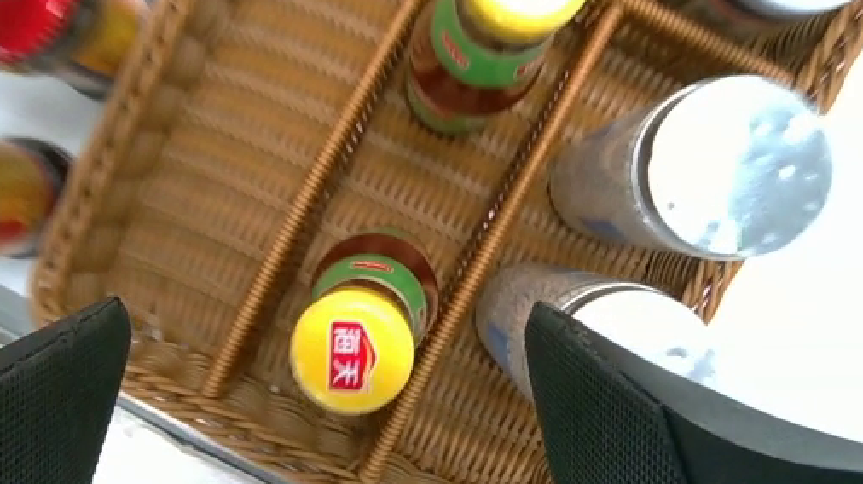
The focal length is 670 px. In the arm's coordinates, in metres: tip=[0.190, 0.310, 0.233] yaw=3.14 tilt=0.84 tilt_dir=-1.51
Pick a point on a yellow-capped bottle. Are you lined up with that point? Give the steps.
Yellow-capped bottle: at (370, 314)
Spot straight below the gripper: (337, 300)
Offset right in the picture ≈ 0.009 m
Offset up in the picture ≈ -0.003 m
Picture right, in the arm's axes = (cos(yaw), sin(yaw)) = (cos(3.14), sin(3.14)) = (-1.000, 0.002)
Picture up, in the arm's axes = (-sin(yaw), cos(yaw)) = (-0.002, -1.000)
Move = offset right * picture right + offset up * picture up = 0.009 * (-1.000, 0.002) + (-0.003) * (-0.002, -1.000) = (-0.009, 0.003) m
Goal = tip + move = (0.190, 0.310) + (-0.009, 0.003) = (0.181, 0.313) m
Distance to move = sqrt((-0.009)^2 + 0.003^2) = 0.009 m
Lined up (within 0.02 m)? 0.009 < 0.02, so yes
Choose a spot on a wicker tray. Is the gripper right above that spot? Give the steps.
Wicker tray: at (256, 140)
Spot straight below the gripper: (337, 300)
Offset right in the picture ≈ -0.062 m
Offset up in the picture ≈ 0.062 m
Picture right, in the arm's axes = (cos(yaw), sin(yaw)) = (cos(3.14), sin(3.14)) = (-1.000, 0.002)
Picture up, in the arm's axes = (-sin(yaw), cos(yaw)) = (-0.002, -1.000)
Move = offset right * picture right + offset up * picture up = -0.062 * (-1.000, 0.002) + 0.062 * (-0.002, -1.000) = (0.062, -0.062) m
Goal = tip + move = (0.190, 0.310) + (0.062, -0.062) = (0.252, 0.248) m
Distance to move = sqrt(0.062^2 + (-0.062)^2) = 0.088 m
Lined up (within 0.02 m)? 0.088 >= 0.02, so no
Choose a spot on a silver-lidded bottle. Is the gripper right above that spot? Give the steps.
Silver-lidded bottle: at (718, 172)
Spot straight below the gripper: (337, 300)
Offset right in the picture ≈ 0.116 m
Offset up in the picture ≈ 0.037 m
Picture right, in the arm's axes = (cos(yaw), sin(yaw)) = (cos(3.14), sin(3.14)) = (-1.000, 0.002)
Picture up, in the arm's axes = (-sin(yaw), cos(yaw)) = (-0.002, -1.000)
Move = offset right * picture right + offset up * picture up = 0.116 * (-1.000, 0.002) + 0.037 * (-0.002, -1.000) = (-0.116, -0.037) m
Goal = tip + move = (0.190, 0.310) + (-0.116, -0.037) = (0.074, 0.273) m
Distance to move = sqrt((-0.116)^2 + (-0.037)^2) = 0.122 m
Lined up (within 0.02 m)? 0.122 >= 0.02, so no
